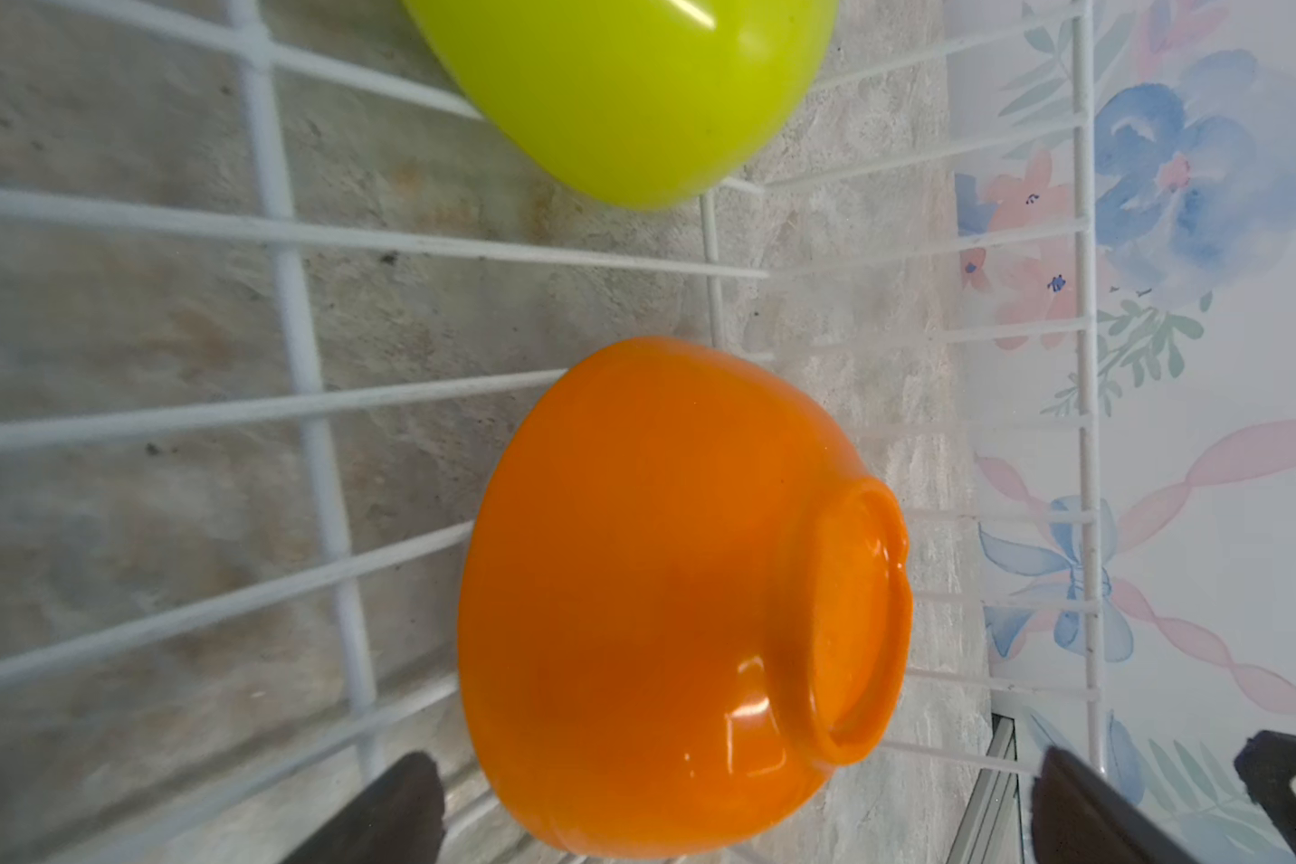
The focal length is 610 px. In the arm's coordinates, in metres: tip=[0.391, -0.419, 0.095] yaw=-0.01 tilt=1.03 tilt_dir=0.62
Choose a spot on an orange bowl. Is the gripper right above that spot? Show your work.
Orange bowl: pixel (682, 593)
Where the gripper would land: (658, 759)
Gap right in the picture ≈ 0.001 m
Gap up in the picture ≈ 0.026 m
Picture right, in the arm's axes = (cos(yaw), sin(yaw)) = (cos(-0.01), sin(-0.01)) = (1.000, -0.010)
Picture up, in the arm's axes = (-sin(yaw), cos(yaw)) = (0.010, 1.000)
Move = gap right × picture right + gap up × picture up = 0.001 × (1.000, -0.010) + 0.026 × (0.010, 1.000) = (0.001, 0.026) m
New position = tip + move = (0.391, -0.419) + (0.001, 0.026) = (0.392, -0.393) m
Distance to move = √(0.001² + 0.026²) = 0.026 m
Lined up (within 0.02 m)? 0.026 ≥ 0.02, so no
